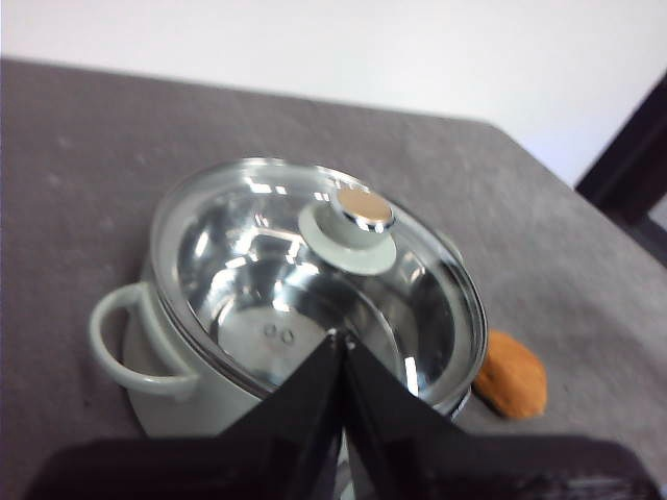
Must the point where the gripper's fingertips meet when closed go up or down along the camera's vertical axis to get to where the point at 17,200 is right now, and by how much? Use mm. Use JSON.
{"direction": "up", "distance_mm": 75}

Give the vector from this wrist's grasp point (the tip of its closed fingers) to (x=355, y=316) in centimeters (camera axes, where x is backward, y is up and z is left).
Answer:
(-28.8, -3.2, -1.3)

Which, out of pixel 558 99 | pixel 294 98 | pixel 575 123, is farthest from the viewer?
pixel 575 123

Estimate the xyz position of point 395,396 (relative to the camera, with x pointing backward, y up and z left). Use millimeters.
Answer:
(-92, -28, -10)

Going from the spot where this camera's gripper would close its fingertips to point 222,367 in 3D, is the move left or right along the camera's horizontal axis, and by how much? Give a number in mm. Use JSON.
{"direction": "left", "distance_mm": 61}

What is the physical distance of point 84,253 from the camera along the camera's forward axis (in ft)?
1.43

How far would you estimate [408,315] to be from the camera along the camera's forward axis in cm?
40.8

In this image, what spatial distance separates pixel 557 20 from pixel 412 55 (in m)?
0.35

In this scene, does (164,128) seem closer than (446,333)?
No

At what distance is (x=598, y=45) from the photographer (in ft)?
3.73

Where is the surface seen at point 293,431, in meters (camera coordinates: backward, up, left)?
(-0.079, -0.030, 0.008)

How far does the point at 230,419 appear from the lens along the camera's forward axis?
0.838 feet

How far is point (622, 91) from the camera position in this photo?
4.363 feet

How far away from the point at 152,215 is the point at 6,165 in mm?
150

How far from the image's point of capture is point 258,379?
242mm

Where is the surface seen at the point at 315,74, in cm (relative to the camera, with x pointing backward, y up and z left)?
(-86.9, 32.3, 4.8)

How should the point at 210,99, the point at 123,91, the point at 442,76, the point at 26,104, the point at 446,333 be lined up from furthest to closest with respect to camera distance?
the point at 442,76, the point at 210,99, the point at 123,91, the point at 26,104, the point at 446,333

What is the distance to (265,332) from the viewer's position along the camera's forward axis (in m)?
0.41

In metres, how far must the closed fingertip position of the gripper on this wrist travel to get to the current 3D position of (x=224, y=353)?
0.13

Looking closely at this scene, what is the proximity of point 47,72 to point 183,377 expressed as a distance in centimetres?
58.3

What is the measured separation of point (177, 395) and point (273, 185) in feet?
0.60

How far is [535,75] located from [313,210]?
101.6 cm

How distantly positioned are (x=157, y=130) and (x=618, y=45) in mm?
1119

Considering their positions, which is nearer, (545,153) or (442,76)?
(442,76)

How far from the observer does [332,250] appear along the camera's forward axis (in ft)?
0.98

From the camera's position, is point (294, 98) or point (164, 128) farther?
point (294, 98)

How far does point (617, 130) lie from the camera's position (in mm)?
1489
